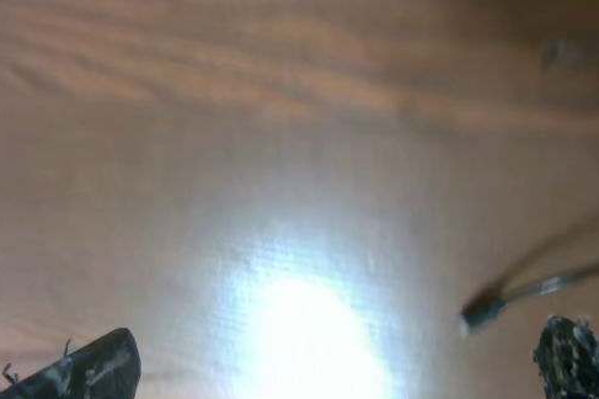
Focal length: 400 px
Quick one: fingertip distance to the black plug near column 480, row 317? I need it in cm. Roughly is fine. About 16 cm straight-line.
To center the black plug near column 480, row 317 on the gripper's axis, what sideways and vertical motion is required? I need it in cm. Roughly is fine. You'd move 9 cm right and 7 cm down.
